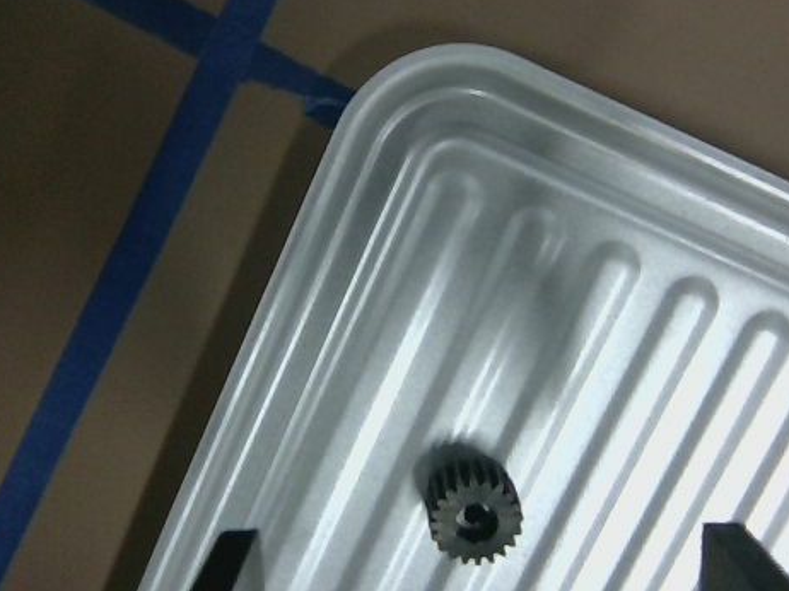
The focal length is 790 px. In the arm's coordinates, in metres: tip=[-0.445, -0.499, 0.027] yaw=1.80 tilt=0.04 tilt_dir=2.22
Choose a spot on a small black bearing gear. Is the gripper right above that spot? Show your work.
Small black bearing gear: at (473, 504)
Spot straight below the gripper: (468, 514)
Error right in the image ≈ 0.001 m
Error up in the image ≈ 0.001 m
Image right, in the arm's axes = (cos(yaw), sin(yaw)) = (cos(1.80), sin(1.80)) = (-0.227, 0.974)
Image up, in the arm's axes = (-sin(yaw), cos(yaw)) = (-0.974, -0.227)
Move = error right × image right + error up × image up = 0.001 × (-0.227, 0.974) + 0.001 × (-0.974, -0.227) = (-0.001, 0.001) m
New position = tip + move = (-0.445, -0.499) + (-0.001, 0.001) = (-0.446, -0.498) m
Length of the move = √((-0.001)² + 0.001²) = 0.001 m
Lined up (within 0.02 m)? 0.001 < 0.02, so yes
